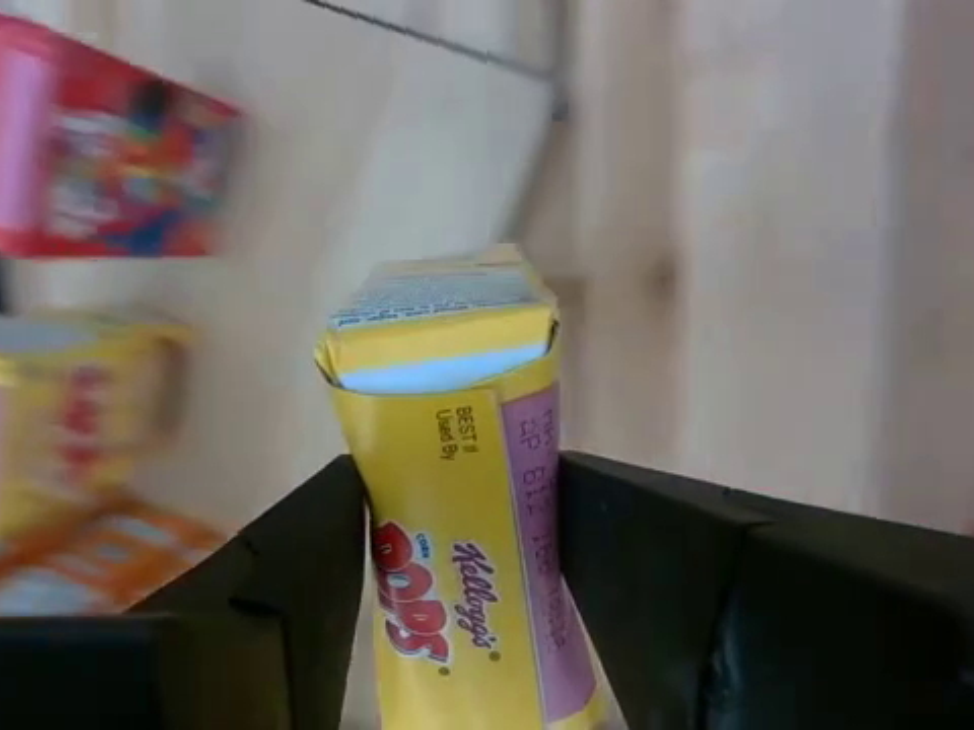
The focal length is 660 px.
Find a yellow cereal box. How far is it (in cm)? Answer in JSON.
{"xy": [31, 394], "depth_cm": 24.1}
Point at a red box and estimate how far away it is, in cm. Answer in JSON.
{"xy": [80, 149], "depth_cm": 22.2}
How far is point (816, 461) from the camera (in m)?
0.319
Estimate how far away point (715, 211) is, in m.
0.312
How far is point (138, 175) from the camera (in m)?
0.255
